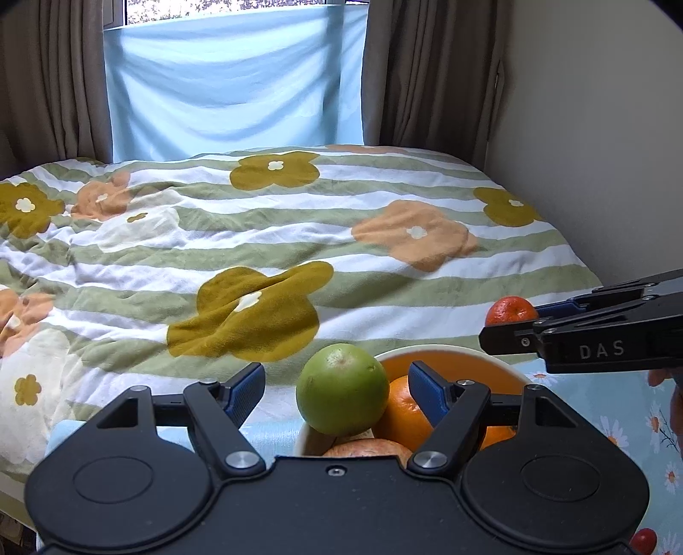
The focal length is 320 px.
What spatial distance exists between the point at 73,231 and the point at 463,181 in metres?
1.232

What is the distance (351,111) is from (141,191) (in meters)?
0.954

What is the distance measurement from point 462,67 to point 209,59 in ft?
3.382

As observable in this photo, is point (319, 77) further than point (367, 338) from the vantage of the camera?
Yes

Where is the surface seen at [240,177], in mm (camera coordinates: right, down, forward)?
(-275, -341, 847)

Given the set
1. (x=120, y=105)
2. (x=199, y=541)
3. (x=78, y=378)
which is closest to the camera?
(x=199, y=541)

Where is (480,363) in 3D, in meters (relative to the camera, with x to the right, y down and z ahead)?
(0.111, 0.052, 0.223)

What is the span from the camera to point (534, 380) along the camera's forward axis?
0.254 metres

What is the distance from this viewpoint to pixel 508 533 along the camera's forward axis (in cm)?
3.7

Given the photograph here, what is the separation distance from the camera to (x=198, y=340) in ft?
1.568

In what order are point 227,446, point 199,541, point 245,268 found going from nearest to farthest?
point 199,541 → point 227,446 → point 245,268

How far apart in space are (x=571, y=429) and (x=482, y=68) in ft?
4.677

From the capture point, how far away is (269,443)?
0.678 feet

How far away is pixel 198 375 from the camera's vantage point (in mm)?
420

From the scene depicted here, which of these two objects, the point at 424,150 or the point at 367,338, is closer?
the point at 367,338

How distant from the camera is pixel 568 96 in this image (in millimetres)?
675

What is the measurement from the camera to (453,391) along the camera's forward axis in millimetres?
104

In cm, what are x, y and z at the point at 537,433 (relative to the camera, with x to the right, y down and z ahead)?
(5.2, 3.5, 6.4)

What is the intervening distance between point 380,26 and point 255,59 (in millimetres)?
513

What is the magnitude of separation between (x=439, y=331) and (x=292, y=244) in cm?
34.7

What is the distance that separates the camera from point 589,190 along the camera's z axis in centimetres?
72.0

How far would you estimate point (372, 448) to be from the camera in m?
0.141
